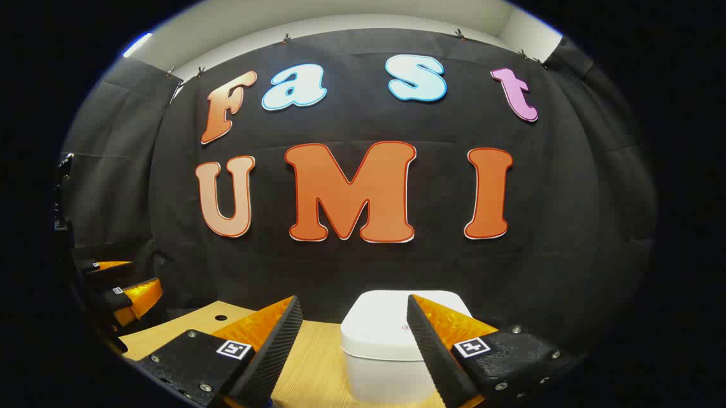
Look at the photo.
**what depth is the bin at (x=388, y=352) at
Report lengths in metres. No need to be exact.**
0.19 metres

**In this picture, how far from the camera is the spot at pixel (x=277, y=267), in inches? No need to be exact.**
23 inches

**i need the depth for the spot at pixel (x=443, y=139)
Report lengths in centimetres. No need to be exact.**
49 centimetres

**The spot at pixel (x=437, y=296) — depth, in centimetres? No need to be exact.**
35 centimetres

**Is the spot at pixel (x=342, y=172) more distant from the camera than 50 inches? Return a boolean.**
false

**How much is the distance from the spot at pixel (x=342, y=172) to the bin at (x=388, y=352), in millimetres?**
446 millimetres

